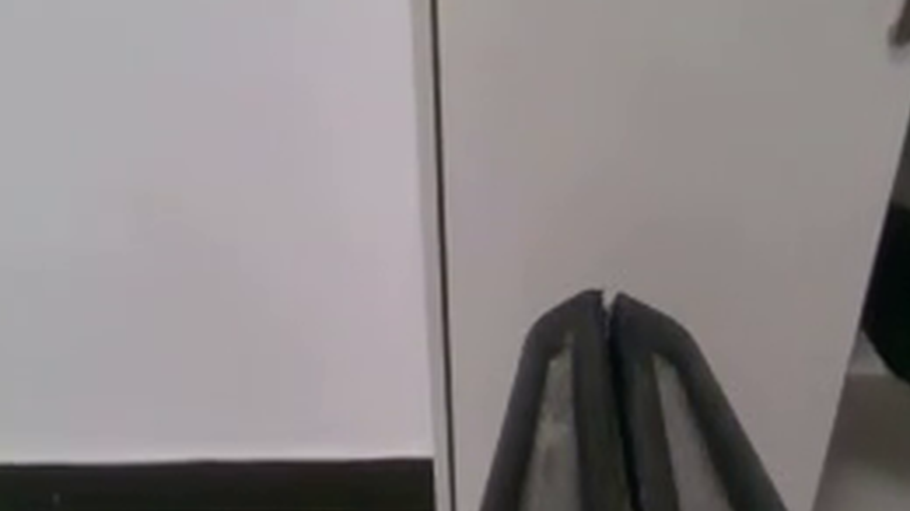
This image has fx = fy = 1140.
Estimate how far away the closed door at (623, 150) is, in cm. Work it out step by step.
Real span ≈ 27.2 cm
Edge pixels: (439, 150), (901, 150)
Apparent span = 901 - 439 = 462 px
Depth = focal length * real span / apparent span = 1140 * 27.2 / 462 = 67.1 cm
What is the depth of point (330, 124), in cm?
98.8
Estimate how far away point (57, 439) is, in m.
1.207
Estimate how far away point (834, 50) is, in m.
0.632
